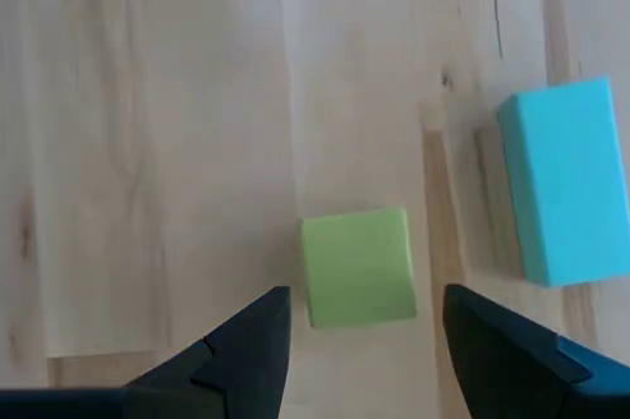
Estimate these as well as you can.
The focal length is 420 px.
fingertips to the teal bar at (568, 180) along approach axis - 3 centimeters
TCP line-up move for the teal bar at (568, 180) - 6 centimeters to the right, 2 centimeters up
the green cube at (359, 267) fingertip range - 1 centimeter
